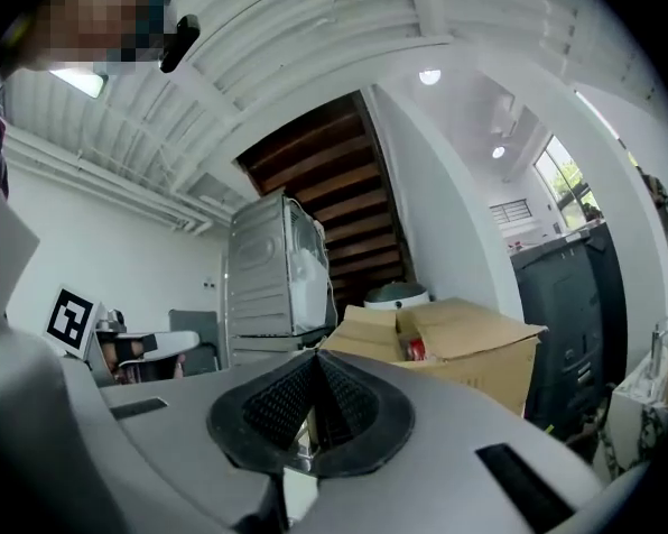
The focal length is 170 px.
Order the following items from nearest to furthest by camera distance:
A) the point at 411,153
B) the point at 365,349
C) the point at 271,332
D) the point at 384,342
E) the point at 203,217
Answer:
the point at 365,349 → the point at 384,342 → the point at 271,332 → the point at 411,153 → the point at 203,217

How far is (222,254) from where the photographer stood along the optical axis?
2.348 metres

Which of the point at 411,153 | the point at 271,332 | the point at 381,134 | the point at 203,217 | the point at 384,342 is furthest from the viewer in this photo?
the point at 203,217

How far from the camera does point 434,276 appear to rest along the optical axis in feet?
4.026

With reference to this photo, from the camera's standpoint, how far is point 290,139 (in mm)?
1261

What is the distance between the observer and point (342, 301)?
246.9cm

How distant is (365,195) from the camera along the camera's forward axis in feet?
5.370

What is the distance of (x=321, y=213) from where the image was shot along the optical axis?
177.8cm

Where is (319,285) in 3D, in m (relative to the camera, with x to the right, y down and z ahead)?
(-0.082, 0.109, 0.984)

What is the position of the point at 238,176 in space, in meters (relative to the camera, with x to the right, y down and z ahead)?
(-0.944, -0.900, 1.413)

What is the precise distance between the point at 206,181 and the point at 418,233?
2.298 m

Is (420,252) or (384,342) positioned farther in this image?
(420,252)

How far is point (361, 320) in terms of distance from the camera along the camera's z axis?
85.7 centimetres

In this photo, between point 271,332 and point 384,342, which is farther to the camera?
point 271,332

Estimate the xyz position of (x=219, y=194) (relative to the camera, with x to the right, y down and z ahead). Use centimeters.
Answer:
(-142.4, -90.5, 175.1)

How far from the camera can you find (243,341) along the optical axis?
0.817 metres

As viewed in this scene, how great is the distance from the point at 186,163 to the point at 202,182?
15.65 inches

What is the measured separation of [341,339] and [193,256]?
2.406 meters

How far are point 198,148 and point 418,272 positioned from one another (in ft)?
8.674

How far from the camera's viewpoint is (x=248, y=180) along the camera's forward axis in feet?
4.866

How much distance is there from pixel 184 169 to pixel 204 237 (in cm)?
124.6

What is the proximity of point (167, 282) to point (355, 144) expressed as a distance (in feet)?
8.479

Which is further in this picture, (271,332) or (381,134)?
(381,134)
